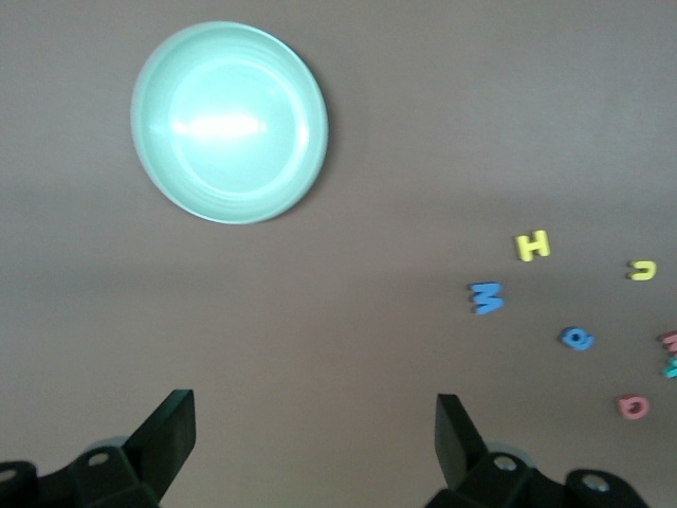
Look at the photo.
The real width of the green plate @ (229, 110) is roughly 20.2 centimetres.
